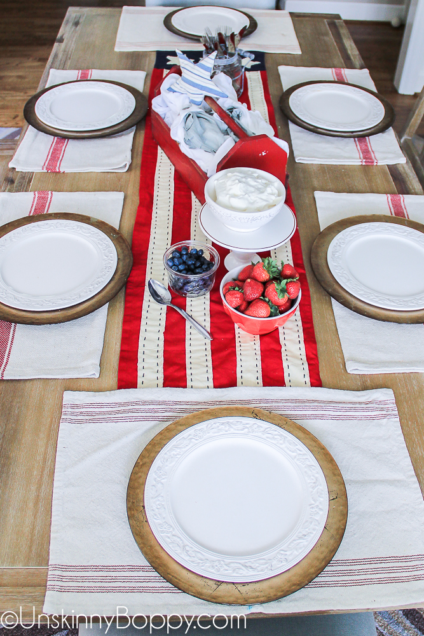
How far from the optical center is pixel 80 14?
1755 mm

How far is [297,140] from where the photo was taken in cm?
121

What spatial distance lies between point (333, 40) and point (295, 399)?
1.46 m

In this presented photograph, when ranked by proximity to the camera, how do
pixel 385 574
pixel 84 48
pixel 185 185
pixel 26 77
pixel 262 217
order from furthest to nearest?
pixel 26 77, pixel 84 48, pixel 185 185, pixel 262 217, pixel 385 574

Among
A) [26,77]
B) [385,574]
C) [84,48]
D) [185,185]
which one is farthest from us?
[26,77]

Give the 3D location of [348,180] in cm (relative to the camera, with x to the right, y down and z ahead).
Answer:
(32, -32, 112)

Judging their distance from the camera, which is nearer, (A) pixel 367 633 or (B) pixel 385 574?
(B) pixel 385 574

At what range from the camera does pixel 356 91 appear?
1.33 meters

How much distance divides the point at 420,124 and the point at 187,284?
2621mm

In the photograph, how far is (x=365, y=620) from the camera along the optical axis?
83 cm

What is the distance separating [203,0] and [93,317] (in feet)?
5.17

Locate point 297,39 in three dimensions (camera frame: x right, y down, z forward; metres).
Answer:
(0.29, -0.95, 1.66)

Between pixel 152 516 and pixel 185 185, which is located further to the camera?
pixel 185 185

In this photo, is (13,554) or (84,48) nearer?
(13,554)

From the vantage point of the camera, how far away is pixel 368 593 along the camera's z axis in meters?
0.55

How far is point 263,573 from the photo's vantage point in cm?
53

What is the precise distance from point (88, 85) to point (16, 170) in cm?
37

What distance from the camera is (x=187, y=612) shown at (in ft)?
1.75

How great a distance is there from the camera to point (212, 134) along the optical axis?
1016 millimetres

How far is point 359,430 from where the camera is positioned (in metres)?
0.70

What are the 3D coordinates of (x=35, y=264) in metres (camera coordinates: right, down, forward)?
(-0.32, -0.10, 0.87)

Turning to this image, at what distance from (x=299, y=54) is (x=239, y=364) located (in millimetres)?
1240

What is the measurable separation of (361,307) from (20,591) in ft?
2.10
